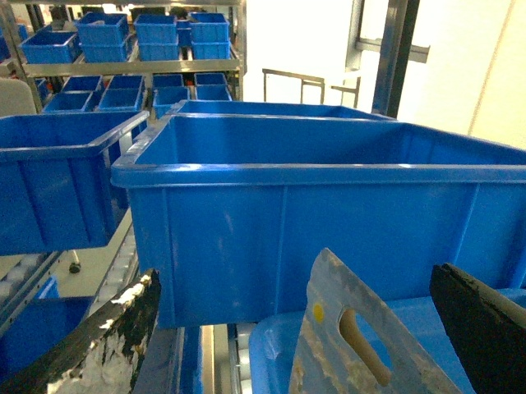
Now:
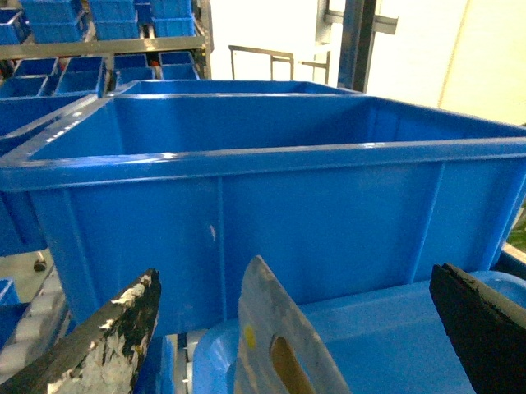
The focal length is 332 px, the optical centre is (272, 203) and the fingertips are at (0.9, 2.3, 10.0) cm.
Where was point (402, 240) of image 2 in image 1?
[437, 254]
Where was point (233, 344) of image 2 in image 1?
[282, 335]
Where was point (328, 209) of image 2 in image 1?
[371, 220]
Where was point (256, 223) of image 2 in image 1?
[309, 229]
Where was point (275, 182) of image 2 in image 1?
[328, 193]
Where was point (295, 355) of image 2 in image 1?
[362, 323]
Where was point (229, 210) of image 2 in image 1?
[289, 215]
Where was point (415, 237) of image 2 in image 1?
[449, 253]
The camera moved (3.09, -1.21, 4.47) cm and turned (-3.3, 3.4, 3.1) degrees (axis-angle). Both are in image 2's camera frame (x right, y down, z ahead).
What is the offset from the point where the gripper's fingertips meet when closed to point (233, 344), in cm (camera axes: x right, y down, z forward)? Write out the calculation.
Same point in image 1: (282, 335)
Lens distortion: small
Without the rotation = (282, 335) rotated by (3.3, -3.4, -3.1) degrees = (269, 313)
Parallax in x = 269 - 233 = 36 px
Pixels from centre = 269 - 272 = -3 px
Depth = (focal length · move right - pixels from centre · move ahead) / parallax = (332 · 3.09 - (-3) · 4.47) / 36 = (1025.88 - (-13.41)) / 36 = 1039.29 / 36 = 28.9 cm
Right of the camera ≈ -3.4 cm
Down from the camera ≈ 12.5 cm
Offset = (right, down, depth) - fingertips = (-3.4, 12.5, 28.9) - (0.9, 2.3, 10.0) = (-4.3, 10.2, 18.9) cm
Between the fingers? no
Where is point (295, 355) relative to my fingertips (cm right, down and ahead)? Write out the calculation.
Same point in image 1: (362, 323)
Lens distortion: small
Without the rotation = (362, 323) rotated by (3.3, -3.4, -3.1) degrees = (345, 296)
Parallax in y = 296 - 355 = -59 px
Pixels from centre = 296 - 203 = 93 px
Depth = (focal length · move down - pixels from centre · move ahead) / parallax = (332 · (-1.21) - 93 · 4.47) / (-59) = (-401.72 - 415.71) / (-59) = -817.43 / (-59) = 13.9 cm
Right of the camera = (x - centre x) · depth / focal length = (295 - 272) · 13.9 / 332 = 1.0 cm
Down from the camera = (y - centre y) · depth / focal length = (355 - 203) · 13.9 / 332 = 6.4 cm
Offset = (right, down, depth) - fingertips = (1.0, 6.4, 13.9) - (0.9, 2.3, 10.0) = (0.1, 4.1, 3.9) cm
Between the fingers? no
